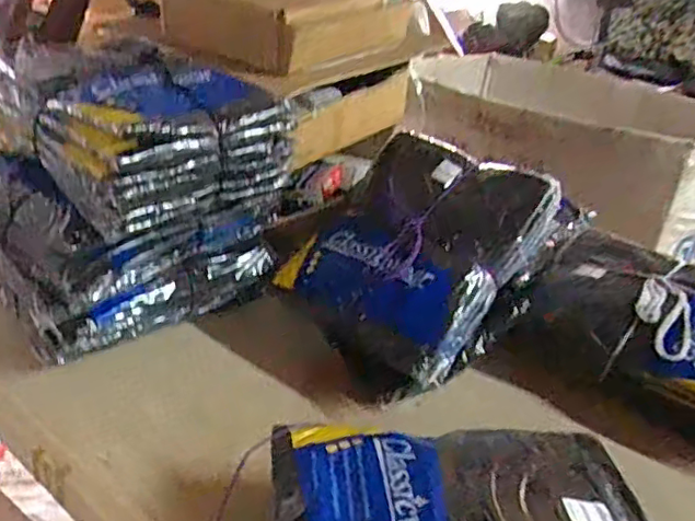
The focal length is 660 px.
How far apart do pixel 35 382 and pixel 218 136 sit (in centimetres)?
30.7

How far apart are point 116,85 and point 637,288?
0.594 meters

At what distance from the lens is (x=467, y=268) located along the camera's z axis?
2.281 ft

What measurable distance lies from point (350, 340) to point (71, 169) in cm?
33.3

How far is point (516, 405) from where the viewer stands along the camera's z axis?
719mm

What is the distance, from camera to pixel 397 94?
3.290 feet

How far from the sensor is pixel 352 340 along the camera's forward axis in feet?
2.352

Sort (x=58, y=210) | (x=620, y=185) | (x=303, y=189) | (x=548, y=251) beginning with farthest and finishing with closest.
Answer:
(x=620, y=185) → (x=303, y=189) → (x=548, y=251) → (x=58, y=210)

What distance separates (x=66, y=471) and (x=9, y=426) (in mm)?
91

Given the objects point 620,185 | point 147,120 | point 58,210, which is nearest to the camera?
point 147,120

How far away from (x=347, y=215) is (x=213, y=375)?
0.248 meters

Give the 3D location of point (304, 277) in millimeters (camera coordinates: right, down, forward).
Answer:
(-49, 19, 745)

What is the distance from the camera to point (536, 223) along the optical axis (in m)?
0.768

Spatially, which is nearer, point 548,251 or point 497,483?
point 497,483

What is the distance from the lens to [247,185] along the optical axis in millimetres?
679

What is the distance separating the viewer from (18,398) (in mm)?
628

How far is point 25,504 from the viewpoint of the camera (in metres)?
0.672

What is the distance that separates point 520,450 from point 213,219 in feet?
1.224

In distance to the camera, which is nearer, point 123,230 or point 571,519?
point 571,519

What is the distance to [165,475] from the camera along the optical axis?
0.568 m

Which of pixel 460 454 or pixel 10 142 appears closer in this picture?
pixel 460 454

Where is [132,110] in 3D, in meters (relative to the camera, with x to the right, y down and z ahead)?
(-0.192, -0.134, 0.579)

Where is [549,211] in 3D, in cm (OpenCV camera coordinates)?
(23.4, -5.6, 77.7)
